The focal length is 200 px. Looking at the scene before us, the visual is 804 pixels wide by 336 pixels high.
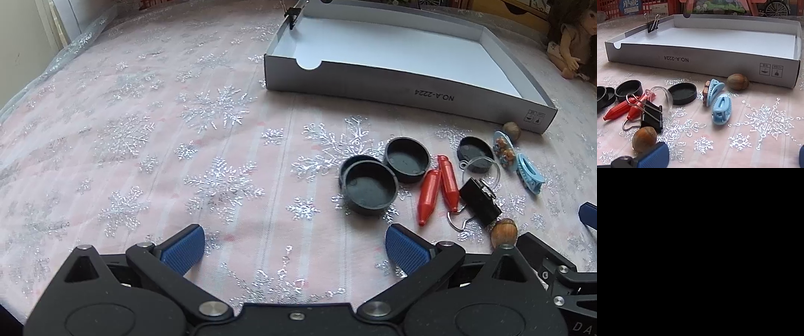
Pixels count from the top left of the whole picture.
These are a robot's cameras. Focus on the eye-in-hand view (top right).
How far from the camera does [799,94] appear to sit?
21.1 cm

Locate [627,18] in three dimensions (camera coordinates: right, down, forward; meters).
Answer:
(-0.247, -0.216, 0.623)

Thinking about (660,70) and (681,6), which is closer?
(660,70)

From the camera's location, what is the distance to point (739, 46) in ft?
1.132

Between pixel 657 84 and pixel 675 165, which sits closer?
pixel 675 165

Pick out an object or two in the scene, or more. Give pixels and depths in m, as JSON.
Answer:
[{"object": "white cardboard tray", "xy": [711, 60], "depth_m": 0.247}, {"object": "black binder clip", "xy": [651, 114], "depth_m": 0.188}, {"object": "small binder clip", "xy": [652, 25], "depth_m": 0.424}]

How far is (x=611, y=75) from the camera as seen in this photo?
29.1 centimetres

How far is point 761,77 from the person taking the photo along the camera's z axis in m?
0.230

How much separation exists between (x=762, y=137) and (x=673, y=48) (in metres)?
0.161

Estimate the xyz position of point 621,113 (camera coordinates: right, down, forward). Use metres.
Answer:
(-0.085, 0.030, 0.206)

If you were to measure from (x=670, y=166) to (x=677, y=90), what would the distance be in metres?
0.105

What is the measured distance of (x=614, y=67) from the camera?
0.313 meters

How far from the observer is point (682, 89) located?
0.767ft

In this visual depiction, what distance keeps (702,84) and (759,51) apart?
0.130 metres

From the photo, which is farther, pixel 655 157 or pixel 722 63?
pixel 722 63

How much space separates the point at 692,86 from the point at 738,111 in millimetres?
64

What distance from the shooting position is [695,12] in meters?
0.500

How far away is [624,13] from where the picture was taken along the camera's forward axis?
0.679 metres
